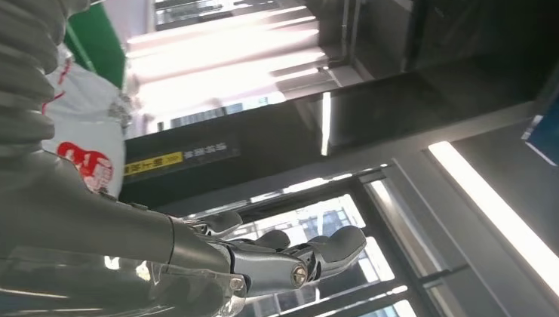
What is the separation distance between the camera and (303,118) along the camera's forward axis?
0.503 metres

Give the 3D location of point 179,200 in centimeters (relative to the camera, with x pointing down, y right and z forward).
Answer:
(5.5, -13.1, 42.7)

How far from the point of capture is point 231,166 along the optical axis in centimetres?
45.5

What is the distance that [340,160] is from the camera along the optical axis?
46.7 centimetres

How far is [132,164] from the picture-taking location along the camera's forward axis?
0.460 m

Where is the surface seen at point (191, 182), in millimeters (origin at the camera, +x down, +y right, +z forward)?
(32, -120, 441)

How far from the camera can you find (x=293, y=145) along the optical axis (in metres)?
0.473

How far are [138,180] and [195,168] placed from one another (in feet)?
0.260

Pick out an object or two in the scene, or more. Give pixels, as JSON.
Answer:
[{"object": "package", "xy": [90, 140]}]

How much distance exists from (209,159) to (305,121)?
156 millimetres

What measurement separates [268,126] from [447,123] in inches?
10.48

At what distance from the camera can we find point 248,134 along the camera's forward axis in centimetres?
48.7

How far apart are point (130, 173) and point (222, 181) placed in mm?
131

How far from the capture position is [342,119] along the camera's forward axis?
1.633 feet

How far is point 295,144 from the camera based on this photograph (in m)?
0.475
